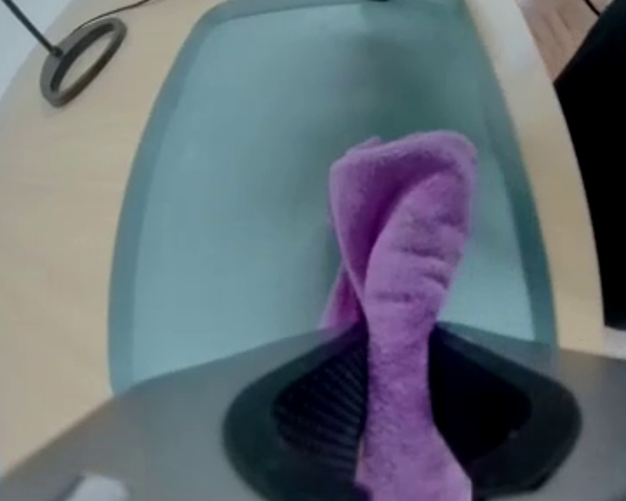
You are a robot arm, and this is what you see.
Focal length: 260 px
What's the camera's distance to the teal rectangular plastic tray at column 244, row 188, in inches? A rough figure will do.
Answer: 6 in.
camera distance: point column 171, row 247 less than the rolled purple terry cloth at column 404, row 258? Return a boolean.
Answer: False
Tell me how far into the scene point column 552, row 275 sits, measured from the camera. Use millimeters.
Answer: 98 mm.
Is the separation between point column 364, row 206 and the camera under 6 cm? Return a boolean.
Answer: False
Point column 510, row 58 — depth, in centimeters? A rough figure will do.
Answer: 12 cm.
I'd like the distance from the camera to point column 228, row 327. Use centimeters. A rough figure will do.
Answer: 14 cm.
